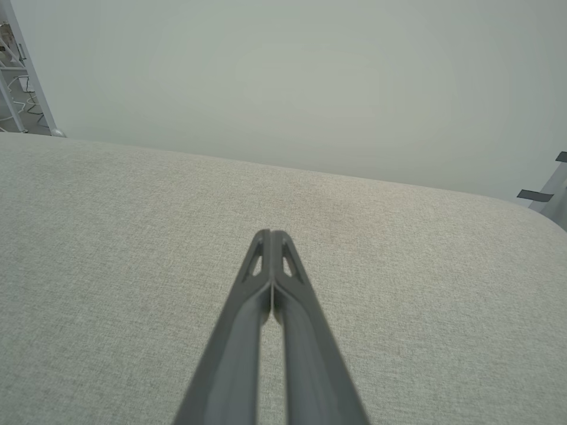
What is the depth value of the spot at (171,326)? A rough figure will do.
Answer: 22 centimetres
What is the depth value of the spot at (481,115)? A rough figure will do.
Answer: 55 centimetres
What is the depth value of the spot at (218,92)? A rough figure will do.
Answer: 60 centimetres
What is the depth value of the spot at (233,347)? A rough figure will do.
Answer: 6 centimetres
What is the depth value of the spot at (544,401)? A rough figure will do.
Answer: 21 centimetres
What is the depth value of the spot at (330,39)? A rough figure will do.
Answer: 51 centimetres
